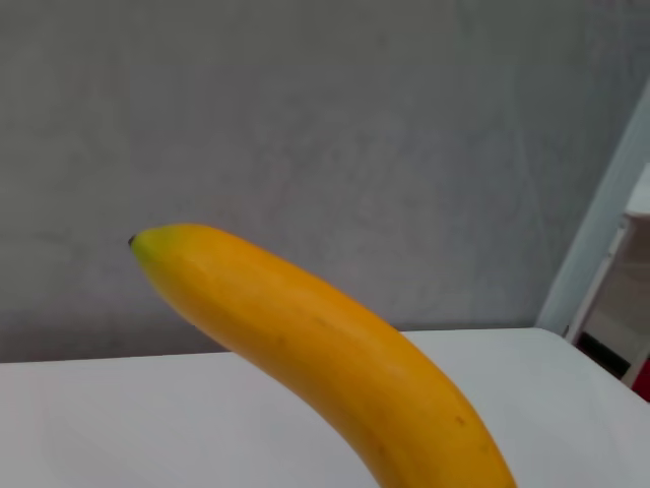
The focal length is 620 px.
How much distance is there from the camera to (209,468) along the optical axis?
1.514 feet

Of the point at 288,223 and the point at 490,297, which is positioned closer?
the point at 288,223

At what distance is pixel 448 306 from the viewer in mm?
711

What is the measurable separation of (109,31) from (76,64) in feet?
0.105

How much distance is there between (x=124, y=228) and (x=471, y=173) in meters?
0.331

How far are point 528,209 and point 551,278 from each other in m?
0.130

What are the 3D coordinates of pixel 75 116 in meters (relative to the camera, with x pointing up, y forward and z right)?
(0.093, 0.446, -0.173)

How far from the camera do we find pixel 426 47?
0.515 metres

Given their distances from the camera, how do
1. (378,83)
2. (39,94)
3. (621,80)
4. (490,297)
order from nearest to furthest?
(39,94) < (378,83) < (621,80) < (490,297)

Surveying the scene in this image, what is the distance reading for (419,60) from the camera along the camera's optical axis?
1.704 ft

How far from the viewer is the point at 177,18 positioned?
1.420 ft

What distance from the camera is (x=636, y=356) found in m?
2.049

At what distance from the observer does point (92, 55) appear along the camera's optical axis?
1.399 feet

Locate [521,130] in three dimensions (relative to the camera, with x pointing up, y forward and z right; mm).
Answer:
(113, 605, 197)

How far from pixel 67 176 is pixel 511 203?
43.4 cm

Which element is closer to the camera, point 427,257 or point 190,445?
point 190,445

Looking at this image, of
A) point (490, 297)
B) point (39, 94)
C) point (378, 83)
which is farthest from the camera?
point (490, 297)

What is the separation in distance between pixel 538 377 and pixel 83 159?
0.512 metres

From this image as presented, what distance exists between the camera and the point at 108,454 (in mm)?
450

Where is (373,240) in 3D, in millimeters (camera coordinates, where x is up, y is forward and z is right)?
(6, 611, 54)

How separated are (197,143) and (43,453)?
25.2cm

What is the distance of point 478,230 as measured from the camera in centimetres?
65.8
